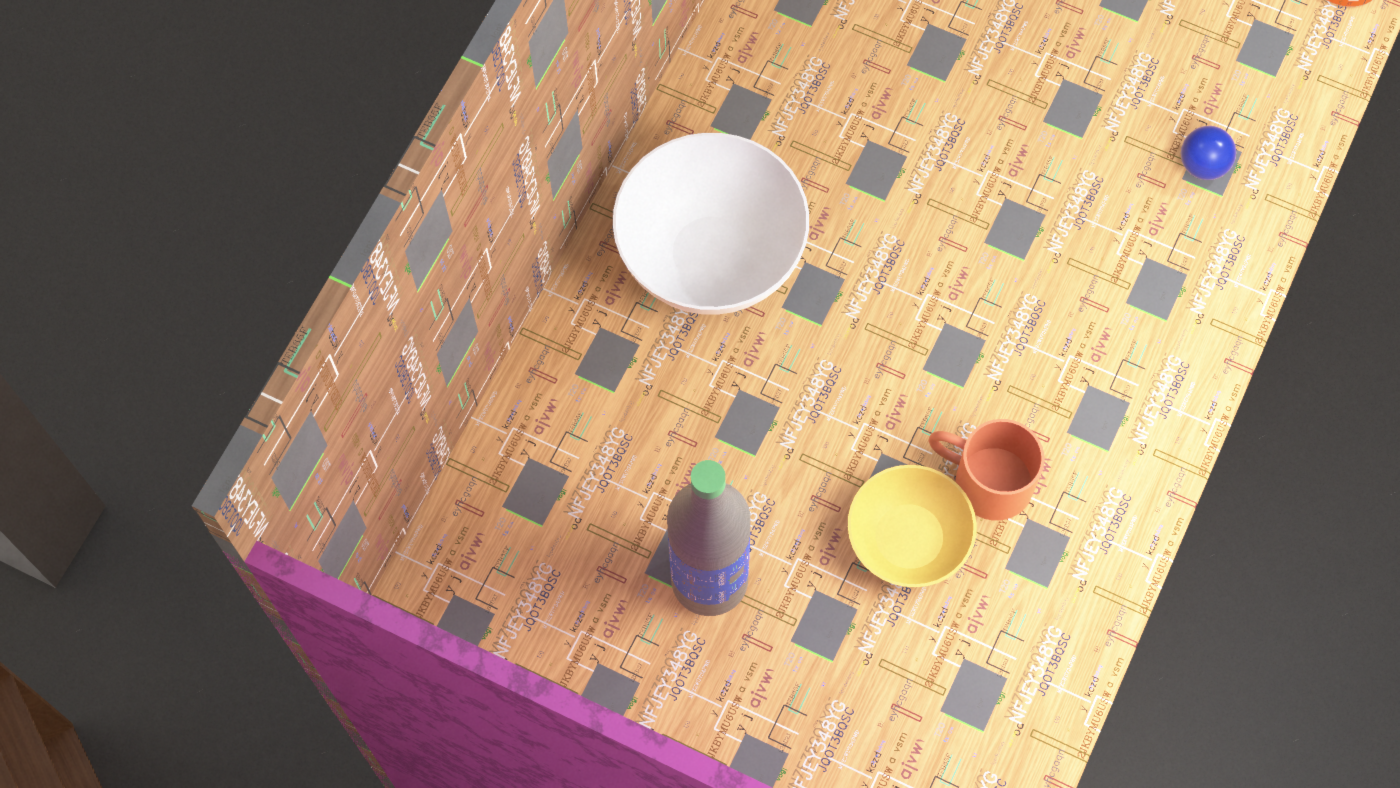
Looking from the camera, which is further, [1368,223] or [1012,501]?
[1368,223]

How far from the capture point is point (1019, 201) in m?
2.328

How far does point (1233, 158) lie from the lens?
2300 mm

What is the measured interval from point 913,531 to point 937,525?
25 mm

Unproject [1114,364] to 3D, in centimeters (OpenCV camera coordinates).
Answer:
(42.3, -3.0, 225.9)

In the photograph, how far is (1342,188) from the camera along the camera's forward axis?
331.2cm

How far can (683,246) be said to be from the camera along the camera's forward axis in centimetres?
230.8

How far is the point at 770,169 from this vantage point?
2.280 m

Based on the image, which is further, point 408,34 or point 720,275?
point 408,34

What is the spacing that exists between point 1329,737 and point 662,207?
1.312 m

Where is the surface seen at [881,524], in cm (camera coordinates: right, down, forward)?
(18.0, 12.9, 219.3)

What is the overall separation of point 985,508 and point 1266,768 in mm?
1030

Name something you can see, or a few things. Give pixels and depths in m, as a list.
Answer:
- mug [995,466]: 2.215 m

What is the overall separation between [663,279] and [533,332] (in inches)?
5.69

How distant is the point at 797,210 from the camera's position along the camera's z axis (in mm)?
2265

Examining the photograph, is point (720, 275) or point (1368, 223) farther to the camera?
point (1368, 223)

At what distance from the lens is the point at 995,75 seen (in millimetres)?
2384

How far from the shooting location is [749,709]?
6.987 feet
